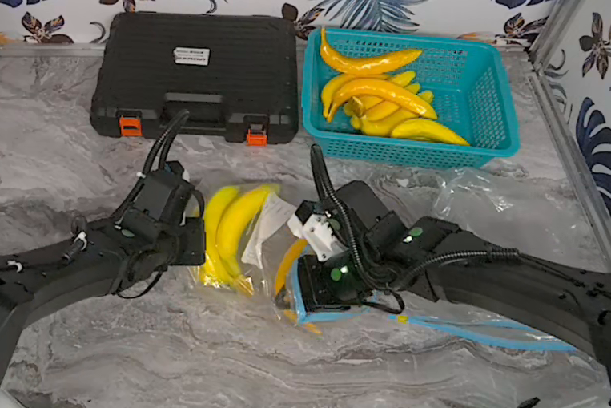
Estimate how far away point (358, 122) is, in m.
1.061
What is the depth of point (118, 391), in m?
0.830
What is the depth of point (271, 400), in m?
0.822
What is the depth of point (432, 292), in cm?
62.2
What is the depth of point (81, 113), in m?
1.135
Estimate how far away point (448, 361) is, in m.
0.858
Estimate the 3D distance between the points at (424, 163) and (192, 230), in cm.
44.8
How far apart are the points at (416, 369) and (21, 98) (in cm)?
84.0
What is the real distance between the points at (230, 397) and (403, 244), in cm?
35.6
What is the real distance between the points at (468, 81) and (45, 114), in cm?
80.7
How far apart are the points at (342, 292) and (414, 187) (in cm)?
35.7
